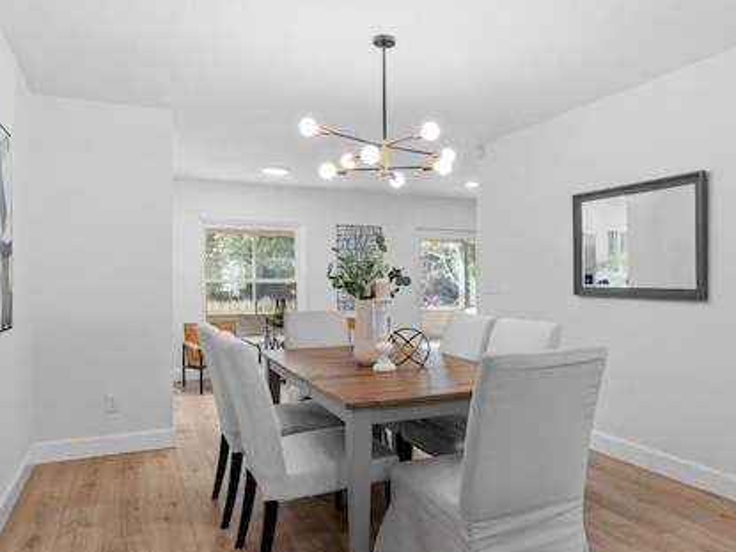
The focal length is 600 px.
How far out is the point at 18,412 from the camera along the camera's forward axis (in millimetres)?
3512

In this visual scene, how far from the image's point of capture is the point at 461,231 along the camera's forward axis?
8.59 meters

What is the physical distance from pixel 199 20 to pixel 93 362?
2384mm

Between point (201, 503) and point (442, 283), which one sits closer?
point (201, 503)

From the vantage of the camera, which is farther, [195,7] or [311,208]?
[311,208]

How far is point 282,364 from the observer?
302 cm

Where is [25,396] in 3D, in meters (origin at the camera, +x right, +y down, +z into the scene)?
(-2.03, 0.72, 3.74)

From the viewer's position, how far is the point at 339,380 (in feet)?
8.25

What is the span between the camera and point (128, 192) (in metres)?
4.19

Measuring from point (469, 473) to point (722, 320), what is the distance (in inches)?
82.4

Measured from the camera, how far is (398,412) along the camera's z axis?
217cm

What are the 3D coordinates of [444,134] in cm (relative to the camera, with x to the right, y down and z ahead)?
(64, -117, 490)

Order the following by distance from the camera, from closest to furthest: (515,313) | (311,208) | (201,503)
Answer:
1. (201,503)
2. (515,313)
3. (311,208)

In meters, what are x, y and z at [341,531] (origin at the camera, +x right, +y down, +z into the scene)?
(-0.12, 1.19, 2.81)

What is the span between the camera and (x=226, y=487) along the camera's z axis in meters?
3.48

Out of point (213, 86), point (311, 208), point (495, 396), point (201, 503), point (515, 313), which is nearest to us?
point (495, 396)

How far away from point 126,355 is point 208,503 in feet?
4.60

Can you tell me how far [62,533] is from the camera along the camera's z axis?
2885 mm

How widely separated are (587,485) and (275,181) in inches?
203

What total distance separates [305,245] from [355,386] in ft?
17.7

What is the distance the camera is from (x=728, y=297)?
9.98 ft

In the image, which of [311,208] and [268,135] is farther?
[311,208]

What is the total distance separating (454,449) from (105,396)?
8.24 feet
